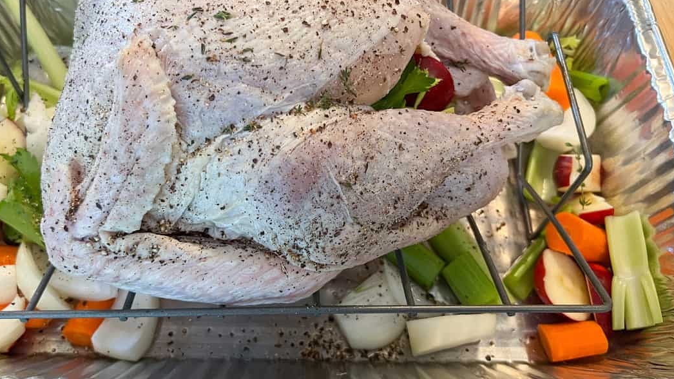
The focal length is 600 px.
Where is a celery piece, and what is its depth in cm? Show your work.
Position in the image: (630, 276)
Opposite edges: (624, 215), (638, 328)
Span in pixels = sqrt((638 - 624)^2 + (328 - 215)^2) = 114 px
Physical span: about 8.6 cm
Distance from the camera = focal length * physical span / span in pixels = 600 * 8.6 / 114 = 45.3 cm
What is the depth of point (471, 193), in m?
0.39
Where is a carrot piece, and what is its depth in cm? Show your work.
Position in the image: (572, 340)
Opposite edges: (539, 340), (608, 341)
Span in pixels = sqrt((608 - 539)^2 + (341 - 340)^2) = 69 px
Physical span: about 5.1 cm
Distance from the camera = focal length * physical span / span in pixels = 600 * 5.1 / 69 = 44.3 cm
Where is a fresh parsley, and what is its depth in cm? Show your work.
Position in the image: (22, 199)
Opposite edges: (22, 148), (22, 238)
Span in pixels = 238 - 148 = 90 px
Physical span: about 7.1 cm
Distance from the camera = focal length * physical span / span in pixels = 600 * 7.1 / 90 = 47.3 cm
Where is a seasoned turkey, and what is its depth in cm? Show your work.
Position in the image: (266, 118)
Opposite edges: (49, 137), (548, 98)
Span in pixels = sqrt((548 - 49)^2 + (137 - 98)^2) = 501 px
Physical span: about 30.4 cm
Distance from the camera = focal length * physical span / span in pixels = 600 * 30.4 / 501 = 36.4 cm
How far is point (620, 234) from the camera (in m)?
0.47
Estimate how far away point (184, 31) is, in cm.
35.8
